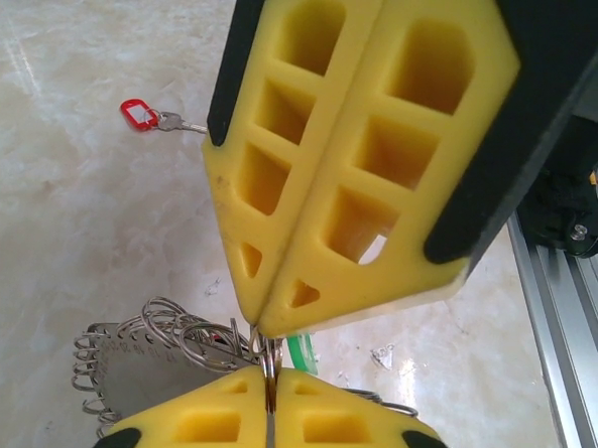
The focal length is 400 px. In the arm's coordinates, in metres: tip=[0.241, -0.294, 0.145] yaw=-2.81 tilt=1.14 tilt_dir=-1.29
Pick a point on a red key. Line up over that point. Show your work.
Red key: at (139, 114)
Spot straight below the gripper: (271, 389)
Error right in the image ≈ -0.107 m
Error up in the image ≈ 0.282 m
Image right, in the arm's axes = (cos(yaw), sin(yaw)) = (cos(-2.81), sin(-2.81)) = (-0.946, -0.326)
Image up, in the arm's axes = (-sin(yaw), cos(yaw)) = (0.326, -0.946)
Move = error right × image right + error up × image up = -0.107 × (-0.946, -0.326) + 0.282 × (0.326, -0.946) = (0.193, -0.232) m
Goal = tip + move = (0.241, -0.294) + (0.193, -0.232) = (0.434, -0.526) m
Length of the move = √(0.193² + (-0.232)²) = 0.302 m
Already lined up (within 0.02 m)? 0.302 ≥ 0.02, so no
